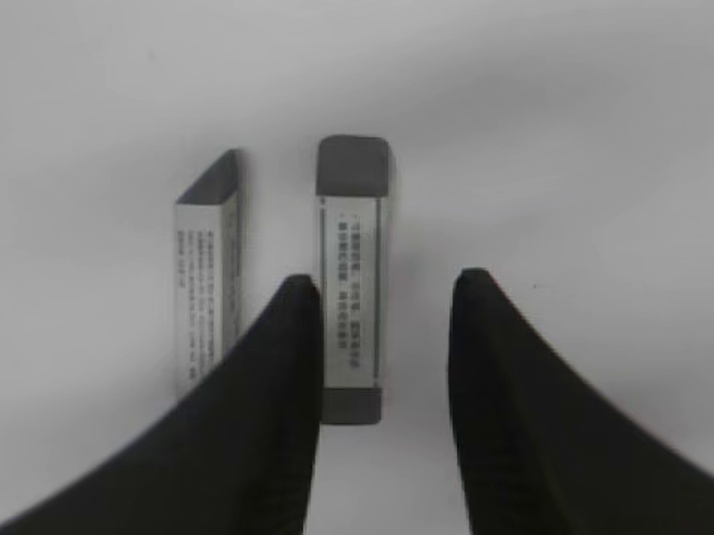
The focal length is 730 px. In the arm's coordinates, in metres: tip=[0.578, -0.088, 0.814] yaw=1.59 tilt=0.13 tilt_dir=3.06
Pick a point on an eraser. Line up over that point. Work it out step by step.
Eraser: pixel (351, 160)
Spot straight below the gripper: (383, 245)
Offset right in the picture ≈ -0.007 m
Offset up in the picture ≈ 0.017 m
Picture right, in the arm's axes = (cos(yaw), sin(yaw)) = (cos(1.59), sin(1.59)) = (-0.019, 1.000)
Picture up, in the arm's axes = (-sin(yaw), cos(yaw)) = (-1.000, -0.019)
Move = offset right * picture right + offset up * picture up = -0.007 * (-0.019, 1.000) + 0.017 * (-1.000, -0.019) = (-0.017, -0.007) m
New position = tip + move = (0.578, -0.088) + (-0.017, -0.007) = (0.561, -0.095) m
Distance to move = sqrt((-0.017)^2 + (-0.007)^2) = 0.018 m
Lined up before moving (within 0.02 m)? 0.018 < 0.02, so yes
